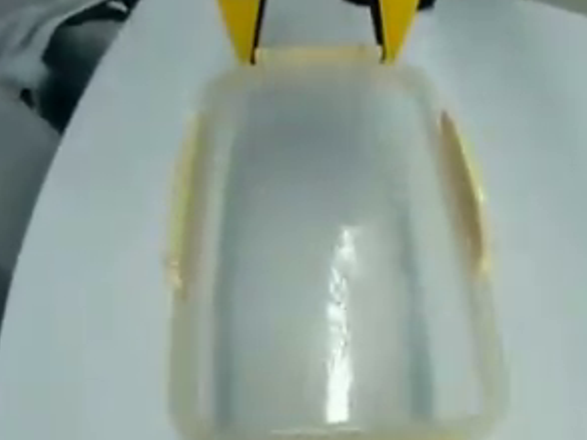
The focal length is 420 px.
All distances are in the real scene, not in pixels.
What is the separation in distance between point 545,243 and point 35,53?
73.9 centimetres

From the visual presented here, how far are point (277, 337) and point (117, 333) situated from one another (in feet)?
0.326

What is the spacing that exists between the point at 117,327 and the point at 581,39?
547 mm

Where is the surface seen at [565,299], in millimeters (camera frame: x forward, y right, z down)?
(225, 172, 47)

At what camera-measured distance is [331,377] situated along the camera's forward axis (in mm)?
189

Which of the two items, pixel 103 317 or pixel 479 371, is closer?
pixel 479 371

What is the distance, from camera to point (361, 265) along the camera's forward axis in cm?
21.3

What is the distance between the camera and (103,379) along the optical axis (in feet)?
0.697

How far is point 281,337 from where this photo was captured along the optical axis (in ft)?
0.659

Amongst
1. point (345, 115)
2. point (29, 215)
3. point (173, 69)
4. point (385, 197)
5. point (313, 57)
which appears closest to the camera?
point (313, 57)

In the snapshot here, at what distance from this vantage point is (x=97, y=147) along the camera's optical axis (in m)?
0.301

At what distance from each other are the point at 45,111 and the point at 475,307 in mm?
689

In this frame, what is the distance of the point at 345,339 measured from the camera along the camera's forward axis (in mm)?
198

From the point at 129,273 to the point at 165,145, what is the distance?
0.329 feet

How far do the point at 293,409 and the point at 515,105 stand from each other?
29.7 centimetres

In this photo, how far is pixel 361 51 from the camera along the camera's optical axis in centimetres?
19.8

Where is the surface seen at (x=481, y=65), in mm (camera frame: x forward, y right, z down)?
(342, 166, -147)

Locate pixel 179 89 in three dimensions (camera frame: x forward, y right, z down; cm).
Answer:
(32.8, -9.5, -10.8)

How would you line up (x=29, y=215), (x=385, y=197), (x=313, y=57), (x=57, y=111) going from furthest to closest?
1. (x=57, y=111)
2. (x=29, y=215)
3. (x=385, y=197)
4. (x=313, y=57)

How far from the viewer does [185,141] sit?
0.972 feet

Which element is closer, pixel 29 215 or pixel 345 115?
pixel 345 115

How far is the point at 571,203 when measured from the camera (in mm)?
263

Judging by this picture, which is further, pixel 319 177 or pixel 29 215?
pixel 29 215
